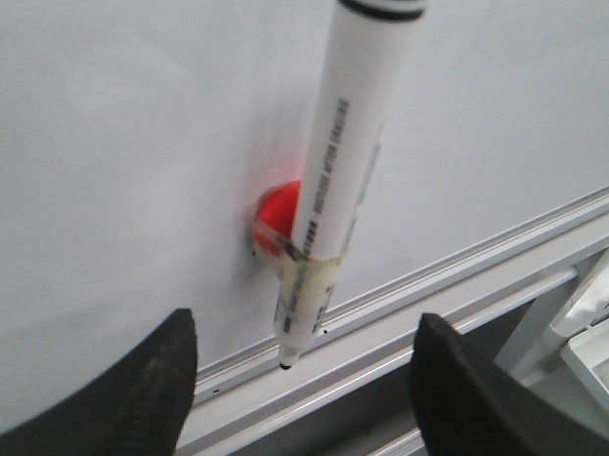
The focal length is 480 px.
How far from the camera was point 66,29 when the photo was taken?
0.281 feet

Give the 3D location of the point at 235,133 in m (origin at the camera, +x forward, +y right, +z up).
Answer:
(0.119, -0.017, 0.024)

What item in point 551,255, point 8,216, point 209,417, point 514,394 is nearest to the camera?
point 514,394

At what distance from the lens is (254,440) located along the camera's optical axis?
11.78 inches

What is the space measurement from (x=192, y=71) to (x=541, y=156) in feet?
0.503

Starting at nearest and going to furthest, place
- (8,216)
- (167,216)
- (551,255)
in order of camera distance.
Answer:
(8,216), (167,216), (551,255)

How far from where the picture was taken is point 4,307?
0.128 meters

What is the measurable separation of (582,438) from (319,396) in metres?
0.247

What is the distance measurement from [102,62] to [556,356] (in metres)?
0.640

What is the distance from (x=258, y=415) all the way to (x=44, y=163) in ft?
0.625

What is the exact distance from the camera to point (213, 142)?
11.8 centimetres

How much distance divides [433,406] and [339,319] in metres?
0.120

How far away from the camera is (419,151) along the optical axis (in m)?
0.158

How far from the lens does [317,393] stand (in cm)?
30.7

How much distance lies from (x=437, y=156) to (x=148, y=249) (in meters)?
0.098

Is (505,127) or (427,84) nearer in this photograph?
(427,84)

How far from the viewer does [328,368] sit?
0.256 metres

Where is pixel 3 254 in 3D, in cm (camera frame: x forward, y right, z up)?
(11.6, -7.1, -0.6)

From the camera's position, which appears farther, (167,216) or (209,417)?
(209,417)

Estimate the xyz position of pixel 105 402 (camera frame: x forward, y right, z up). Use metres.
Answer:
(0.075, -0.030, -0.026)

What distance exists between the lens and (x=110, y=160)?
4.31 inches

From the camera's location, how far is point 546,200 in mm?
232

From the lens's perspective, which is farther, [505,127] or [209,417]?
[209,417]
